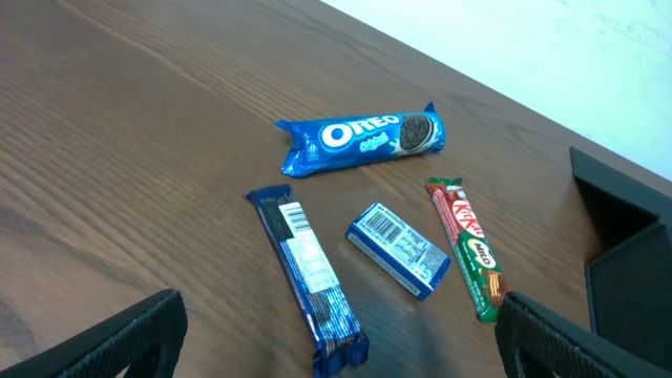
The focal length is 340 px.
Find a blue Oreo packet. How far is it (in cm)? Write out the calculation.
Pixel: (343, 142)
Endpoints: (359, 117), (365, 164)
Span in pixels = √((365 - 359)² + (164 - 117)²) = 47 px
True span ≈ 4.4 cm
Distance from the camera = focal length × true span / span in pixels = 340 × 4.4 / 47 = 31.8 cm
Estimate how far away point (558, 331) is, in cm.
7.1
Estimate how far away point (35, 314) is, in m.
0.183
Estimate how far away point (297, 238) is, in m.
0.240
